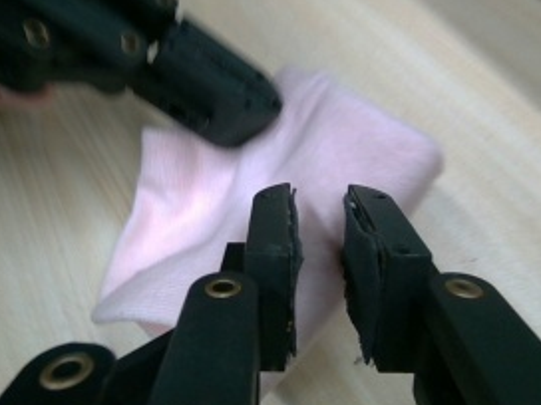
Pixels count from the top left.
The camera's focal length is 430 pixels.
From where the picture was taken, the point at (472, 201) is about 146 mm away.
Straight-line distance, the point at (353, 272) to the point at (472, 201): 81 mm.
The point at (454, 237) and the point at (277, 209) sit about 82 mm from each other.
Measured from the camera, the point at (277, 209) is 87 mm away.
